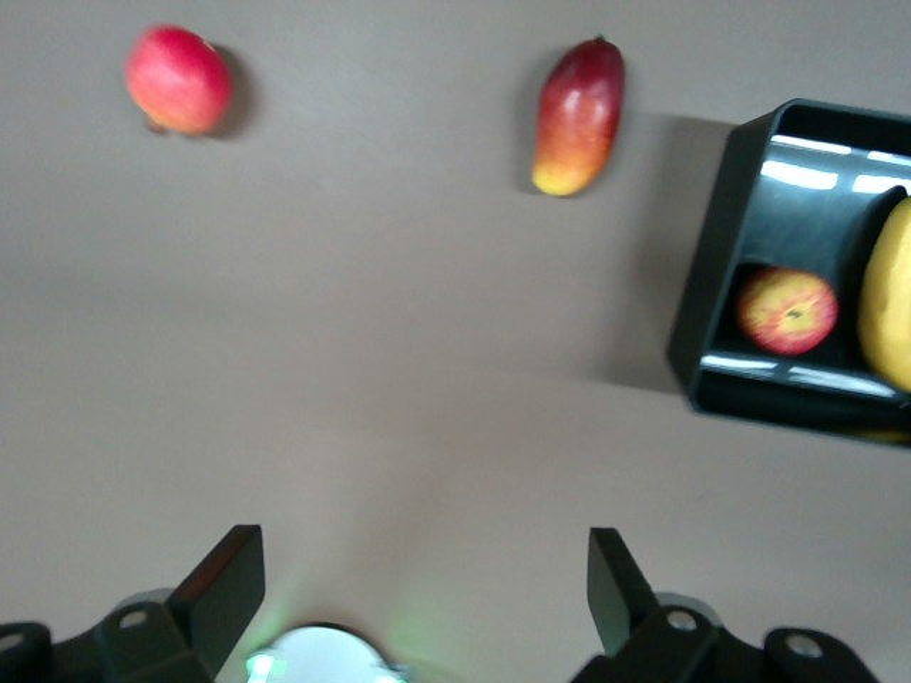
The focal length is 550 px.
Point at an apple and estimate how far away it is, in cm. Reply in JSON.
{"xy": [786, 305], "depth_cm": 45.1}
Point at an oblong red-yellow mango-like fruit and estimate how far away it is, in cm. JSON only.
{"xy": [580, 106], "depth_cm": 42.5}
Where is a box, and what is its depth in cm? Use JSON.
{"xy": [814, 174], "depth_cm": 48.1}
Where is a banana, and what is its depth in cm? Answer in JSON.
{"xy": [884, 312], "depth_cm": 47.3}
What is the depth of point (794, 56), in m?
0.456
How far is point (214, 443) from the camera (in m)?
0.609
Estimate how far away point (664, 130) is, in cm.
47.9
